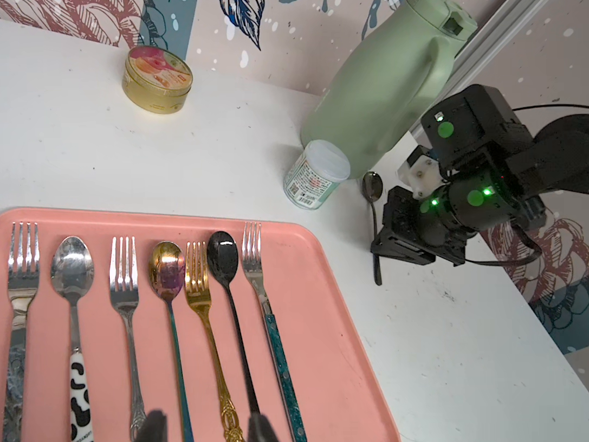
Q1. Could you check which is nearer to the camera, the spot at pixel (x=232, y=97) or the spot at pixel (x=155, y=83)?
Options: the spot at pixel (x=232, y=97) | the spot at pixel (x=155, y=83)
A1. the spot at pixel (x=155, y=83)

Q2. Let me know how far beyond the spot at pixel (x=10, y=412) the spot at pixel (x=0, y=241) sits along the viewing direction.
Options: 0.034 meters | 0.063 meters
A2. 0.063 meters

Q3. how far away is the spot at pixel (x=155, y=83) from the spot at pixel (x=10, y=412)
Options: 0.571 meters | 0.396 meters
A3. 0.396 meters

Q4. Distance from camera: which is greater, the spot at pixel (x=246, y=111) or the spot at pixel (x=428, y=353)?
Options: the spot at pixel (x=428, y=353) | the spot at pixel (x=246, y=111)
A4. the spot at pixel (x=246, y=111)

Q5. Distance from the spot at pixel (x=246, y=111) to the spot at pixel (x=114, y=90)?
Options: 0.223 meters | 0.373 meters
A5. 0.223 meters

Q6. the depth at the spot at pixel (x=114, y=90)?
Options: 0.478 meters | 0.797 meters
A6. 0.478 meters

